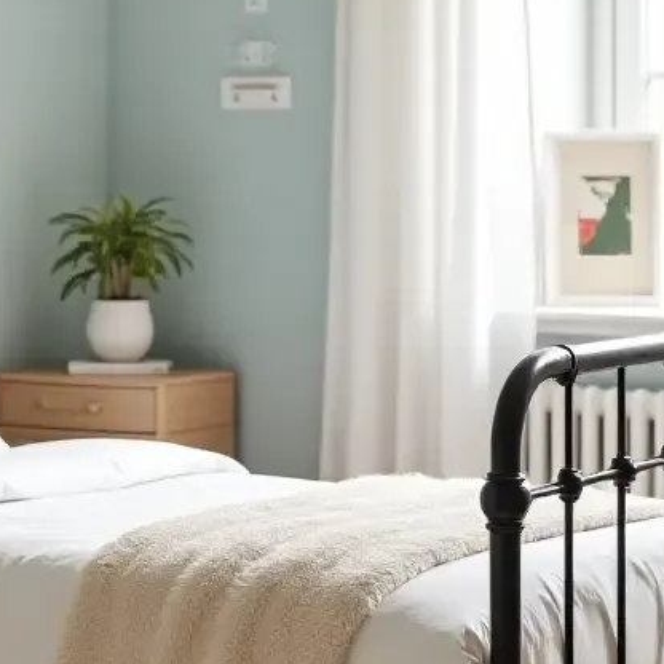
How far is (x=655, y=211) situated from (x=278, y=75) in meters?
0.90

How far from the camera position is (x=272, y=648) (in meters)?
2.70

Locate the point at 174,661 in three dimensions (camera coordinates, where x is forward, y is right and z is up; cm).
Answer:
(277, -21, -43)

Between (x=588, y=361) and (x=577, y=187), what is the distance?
5.73ft

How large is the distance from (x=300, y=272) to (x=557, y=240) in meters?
0.59

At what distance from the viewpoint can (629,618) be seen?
2.97 meters

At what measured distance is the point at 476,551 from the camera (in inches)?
115

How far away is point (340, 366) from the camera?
4.54m

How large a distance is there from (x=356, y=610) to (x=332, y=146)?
2.08 metres

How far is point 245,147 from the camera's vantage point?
189 inches

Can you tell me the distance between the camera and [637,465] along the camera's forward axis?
2.90 meters

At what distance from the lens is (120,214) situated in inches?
184

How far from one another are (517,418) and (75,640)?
70 cm

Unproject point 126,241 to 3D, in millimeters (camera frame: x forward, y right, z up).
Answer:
(4647, -453, 199)

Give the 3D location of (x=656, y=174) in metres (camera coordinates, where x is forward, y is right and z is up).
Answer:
(4.49, 0.68, 0.33)

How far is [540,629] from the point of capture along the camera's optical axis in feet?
8.98

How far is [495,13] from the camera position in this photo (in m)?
4.41

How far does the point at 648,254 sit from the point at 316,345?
0.76 metres
